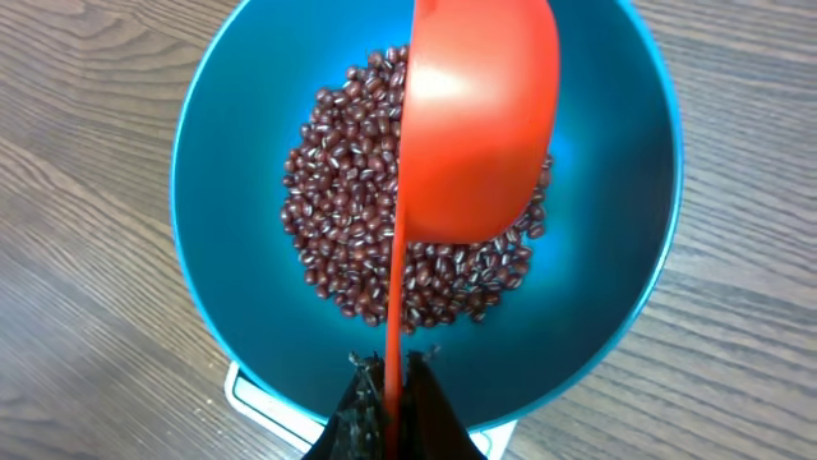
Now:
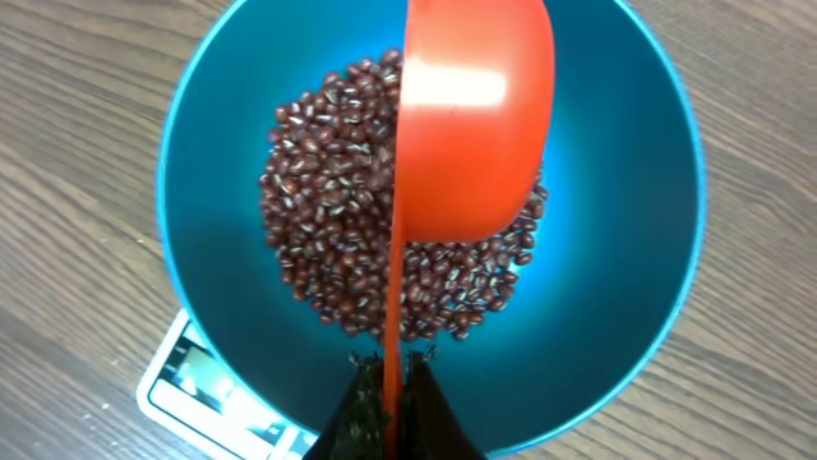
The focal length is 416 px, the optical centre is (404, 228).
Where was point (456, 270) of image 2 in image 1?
[462, 252]
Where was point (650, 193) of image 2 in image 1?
[635, 139]
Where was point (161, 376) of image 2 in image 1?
[239, 374]
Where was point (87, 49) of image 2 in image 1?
[163, 113]
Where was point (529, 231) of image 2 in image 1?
[537, 203]
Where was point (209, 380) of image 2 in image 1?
hidden
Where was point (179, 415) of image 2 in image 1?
[260, 409]
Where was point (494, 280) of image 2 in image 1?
[506, 257]
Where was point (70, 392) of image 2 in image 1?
[185, 391]
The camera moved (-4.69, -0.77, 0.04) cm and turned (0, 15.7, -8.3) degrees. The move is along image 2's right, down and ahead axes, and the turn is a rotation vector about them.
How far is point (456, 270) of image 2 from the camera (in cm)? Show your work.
Same point in image 1: (462, 252)
Lens distortion: small
Without the rotation = (462, 252) rotated by (0, -15.7, 8.3) degrees = (344, 252)
Parallax in x = 344 − 456 = -112 px
Pixels from centre = 344 − 404 = -60 px
Depth = (focal length × move right − pixels from centre × move ahead) ÷ parallax = (416 × (-4.69) − (-60) × 0.04) ÷ (-112) = (-1951.04 − (-2.4)) ÷ (-112) = -1948.64 ÷ (-112) = 17.4 cm
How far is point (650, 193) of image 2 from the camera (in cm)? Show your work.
Same point in image 1: (635, 139)
Lens distortion: small
Without the rotation = (635, 139) rotated by (0, -15.7, 8.3) degrees = (512, 171)
Parallax in x = 512 − 650 = -138 px
Pixels from centre = 512 − 404 = 108 px
Depth = (focal length × move right − pixels from centre × move ahead) ÷ parallax = (416 × (-4.69) − 108 × 0.04) ÷ (-138) = (-1951.04 − 4.32) ÷ (-138) = -1955.36 ÷ (-138) = 14.2 cm
